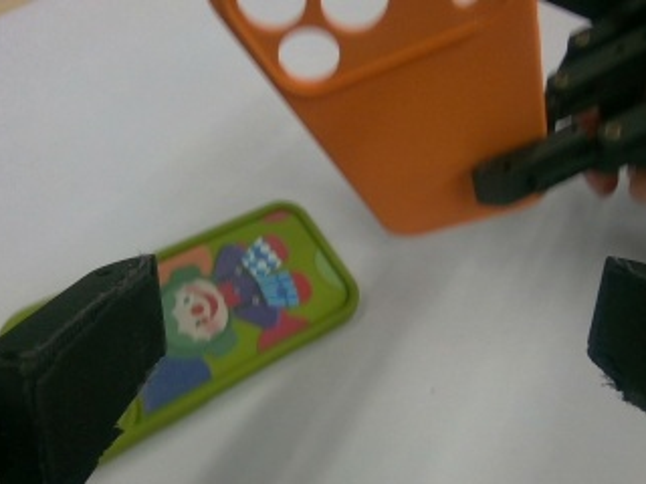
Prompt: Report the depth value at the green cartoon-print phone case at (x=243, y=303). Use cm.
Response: 20.8cm

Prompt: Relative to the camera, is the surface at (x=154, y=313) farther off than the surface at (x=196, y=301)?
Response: no

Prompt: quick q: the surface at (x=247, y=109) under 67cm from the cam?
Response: yes

